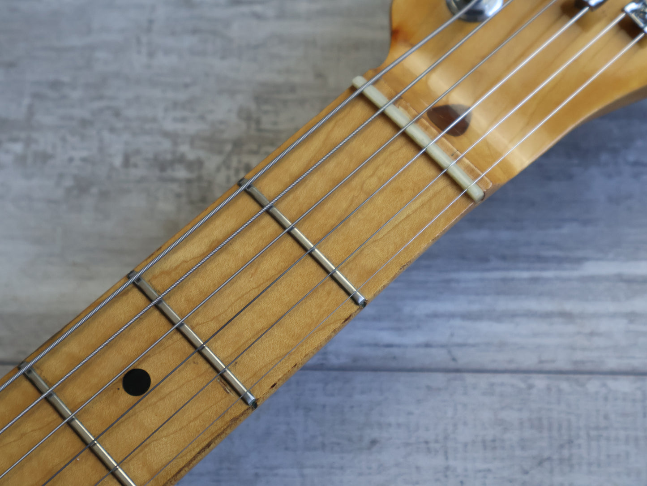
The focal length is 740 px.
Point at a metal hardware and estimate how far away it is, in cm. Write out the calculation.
Pixel: (197, 343)
Edges: (131, 272), (255, 406)
Apparent size = sqrt((255 - 131)^2 + (406 - 272)^2) = 183 px
Real size ≈ 4.4 cm
Depth = focal length * real size / apparent size = 740 * 4.4 / 183 = 17.8 cm
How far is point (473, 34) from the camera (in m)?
0.19
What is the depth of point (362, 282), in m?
0.18
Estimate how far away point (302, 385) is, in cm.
22.4
